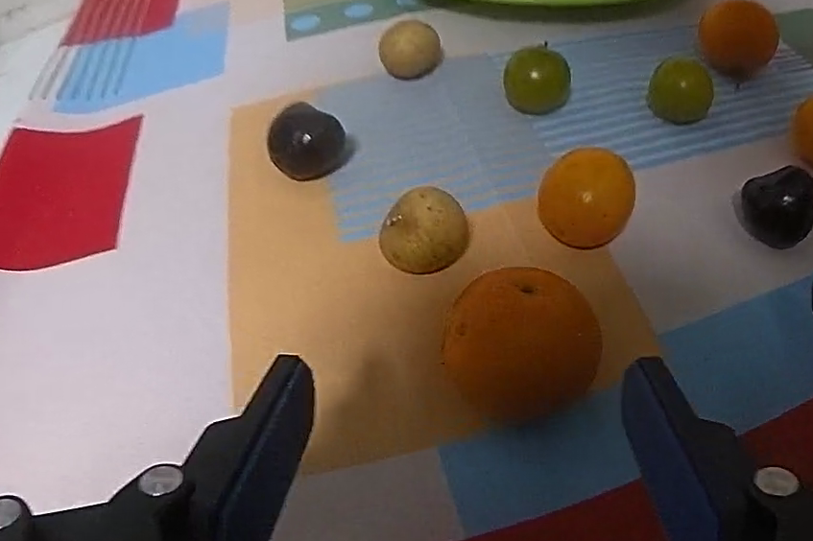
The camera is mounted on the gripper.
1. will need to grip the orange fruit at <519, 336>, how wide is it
I'd say 4 cm.
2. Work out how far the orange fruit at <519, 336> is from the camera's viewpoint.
The camera is 14 cm from the orange fruit at <519, 336>.
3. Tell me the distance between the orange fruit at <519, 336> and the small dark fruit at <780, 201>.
Roughly 11 cm.
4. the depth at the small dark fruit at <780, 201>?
18 cm.
